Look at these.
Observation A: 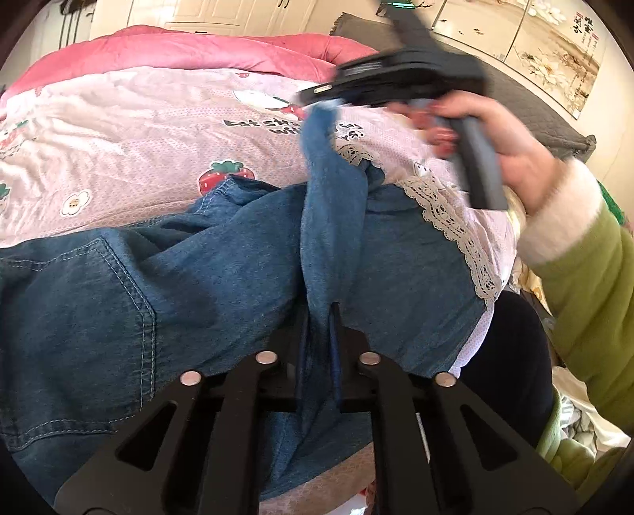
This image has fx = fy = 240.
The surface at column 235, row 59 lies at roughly 19.2 inches from the camera.
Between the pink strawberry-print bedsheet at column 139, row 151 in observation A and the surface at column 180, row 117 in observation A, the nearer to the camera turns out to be the pink strawberry-print bedsheet at column 139, row 151 in observation A.
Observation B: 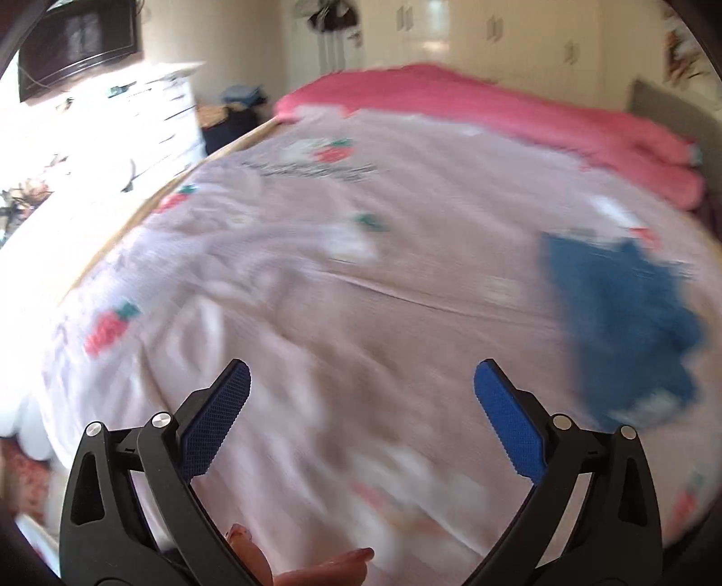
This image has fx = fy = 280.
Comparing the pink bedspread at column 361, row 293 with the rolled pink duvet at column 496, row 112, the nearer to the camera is the pink bedspread.
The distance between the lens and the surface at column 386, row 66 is 76.9 inches.
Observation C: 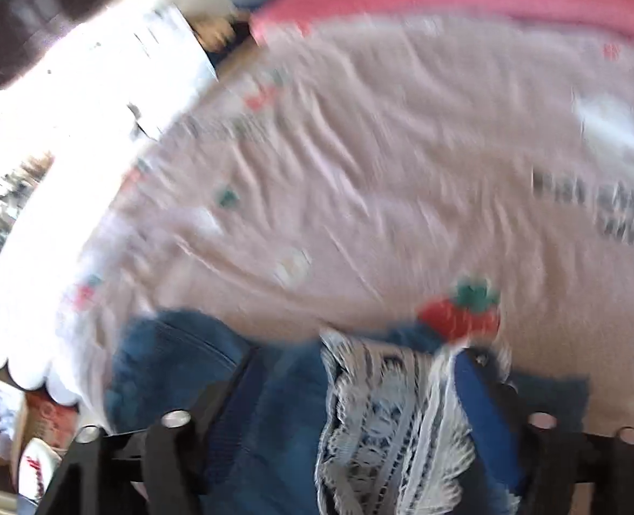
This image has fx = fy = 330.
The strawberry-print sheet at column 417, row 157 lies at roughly 12.1 inches from the camera.
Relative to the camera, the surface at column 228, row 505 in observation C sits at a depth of 7.3 inches.
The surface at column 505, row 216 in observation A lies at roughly 17.3 inches from the camera.
